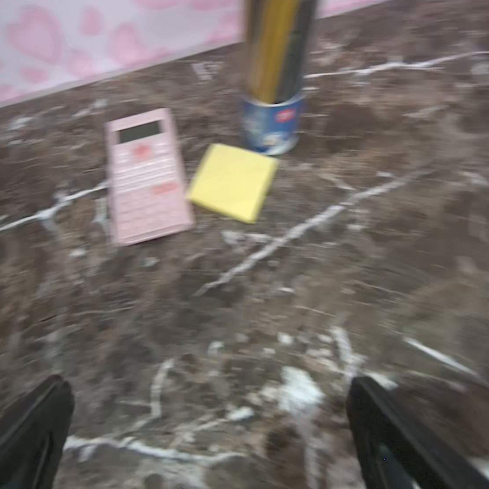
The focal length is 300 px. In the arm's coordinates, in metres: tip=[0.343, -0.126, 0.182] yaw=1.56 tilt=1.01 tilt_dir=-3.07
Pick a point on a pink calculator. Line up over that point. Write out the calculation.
Pink calculator: pixel (152, 208)
Spot straight below the gripper: (238, 403)
Gap right in the image ≈ -0.079 m
Gap up in the image ≈ 0.168 m
Image right, in the arm's axes = (cos(yaw), sin(yaw)) = (cos(1.56), sin(1.56)) = (0.011, 1.000)
Image up, in the arm's axes = (-sin(yaw), cos(yaw)) = (-1.000, 0.011)
Move = gap right × image right + gap up × image up = -0.079 × (0.011, 1.000) + 0.168 × (-1.000, 0.011) = (-0.169, -0.077) m
New position = tip + move = (0.343, -0.126) + (-0.169, -0.077) = (0.174, -0.203) m
Distance to move = √((-0.169)² + (-0.077)²) = 0.186 m
Lined up before the move (within 0.02 m)? 0.186 ≥ 0.02, so no
